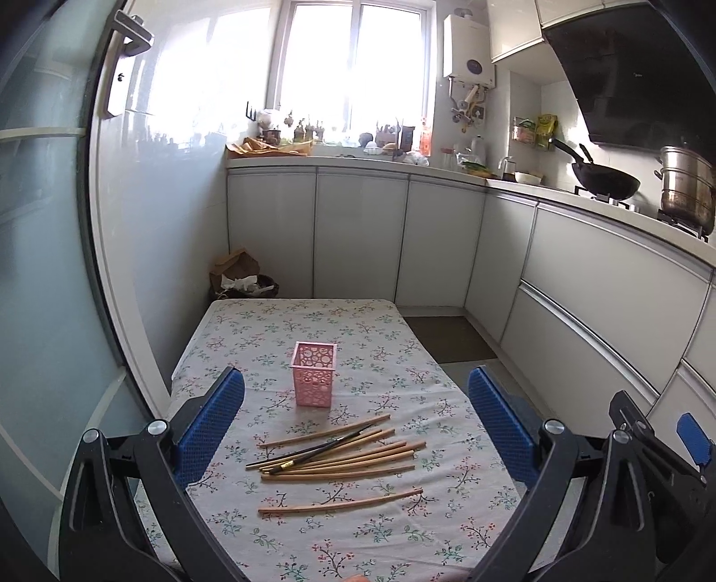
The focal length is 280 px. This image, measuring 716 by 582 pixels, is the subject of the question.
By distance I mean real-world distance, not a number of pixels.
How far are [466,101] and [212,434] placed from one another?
6.413ft

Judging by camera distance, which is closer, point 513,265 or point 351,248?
point 513,265

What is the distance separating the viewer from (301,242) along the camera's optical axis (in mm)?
1180

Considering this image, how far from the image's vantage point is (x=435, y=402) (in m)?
0.505

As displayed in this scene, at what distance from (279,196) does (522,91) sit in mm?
1588

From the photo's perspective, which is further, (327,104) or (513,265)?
(327,104)

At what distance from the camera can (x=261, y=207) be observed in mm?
1095

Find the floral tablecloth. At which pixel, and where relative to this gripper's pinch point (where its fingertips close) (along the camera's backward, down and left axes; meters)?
(385, 340), offset (-0.568, 0.086, -0.070)

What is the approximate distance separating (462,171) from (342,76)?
101.1cm

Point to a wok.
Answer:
(607, 181)

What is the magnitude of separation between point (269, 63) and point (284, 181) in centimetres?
110.7

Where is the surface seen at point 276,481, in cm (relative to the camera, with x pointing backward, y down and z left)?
(-32.6, 27.6, 12.1)

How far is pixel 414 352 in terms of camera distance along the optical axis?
660 mm

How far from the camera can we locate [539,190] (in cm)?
78.2

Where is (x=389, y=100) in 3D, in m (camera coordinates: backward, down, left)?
(-1.497, -1.282, -0.204)

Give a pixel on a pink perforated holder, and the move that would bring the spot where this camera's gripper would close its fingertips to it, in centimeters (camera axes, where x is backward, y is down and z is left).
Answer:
[313,374], offset (-31.8, 10.2, 7.5)

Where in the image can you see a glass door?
(54, 269)

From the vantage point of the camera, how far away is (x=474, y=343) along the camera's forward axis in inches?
49.43

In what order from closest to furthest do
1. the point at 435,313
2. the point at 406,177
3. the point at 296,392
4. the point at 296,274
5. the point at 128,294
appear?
the point at 128,294, the point at 296,392, the point at 406,177, the point at 296,274, the point at 435,313

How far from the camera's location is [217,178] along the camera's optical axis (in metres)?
0.921

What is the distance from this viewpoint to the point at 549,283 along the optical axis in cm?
79.2
